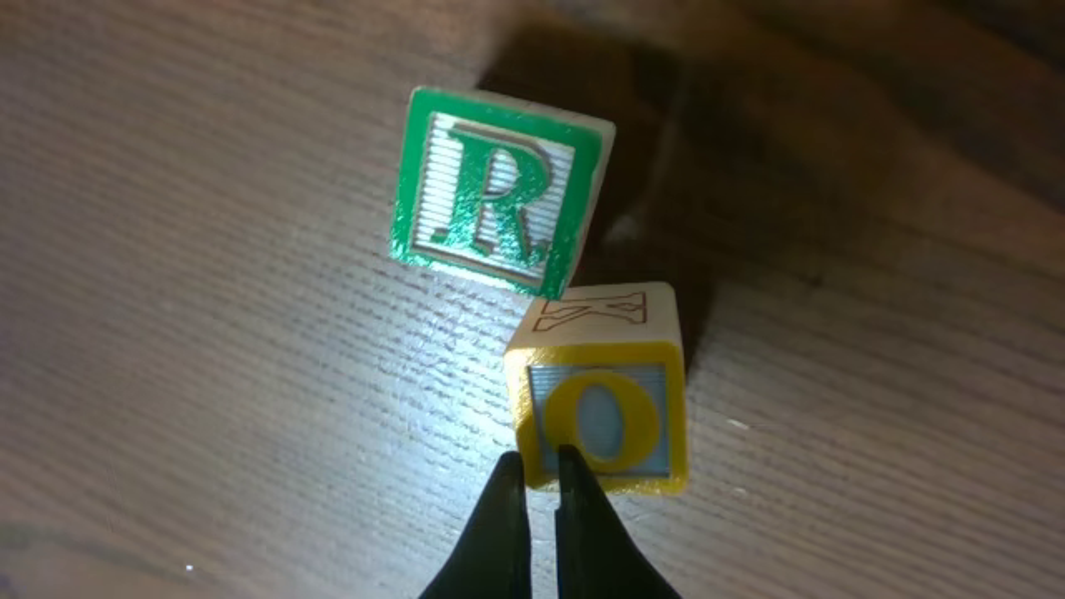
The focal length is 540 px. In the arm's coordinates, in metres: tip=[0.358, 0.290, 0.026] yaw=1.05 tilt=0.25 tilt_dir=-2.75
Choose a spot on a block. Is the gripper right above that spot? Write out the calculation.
Block: pixel (505, 155)
Spot straight below the gripper: (555, 406)
Error right in the image ≈ -0.003 m
Error up in the image ≈ 0.057 m
Image right, in the arm's axes = (cos(yaw), sin(yaw)) = (cos(1.05), sin(1.05)) = (0.498, 0.867)
Image up, in the arm's axes = (-sin(yaw), cos(yaw)) = (-0.867, 0.498)
Move = error right × image right + error up × image up = -0.003 × (0.498, 0.867) + 0.057 × (-0.867, 0.498) = (-0.051, 0.026) m
New position = tip + move = (0.358, 0.290) + (-0.051, 0.026) = (0.307, 0.316) m
Distance to move = √((-0.051)² + 0.026²) = 0.057 m
Lined up (within 0.02 m)? 0.057 ≥ 0.02, so no
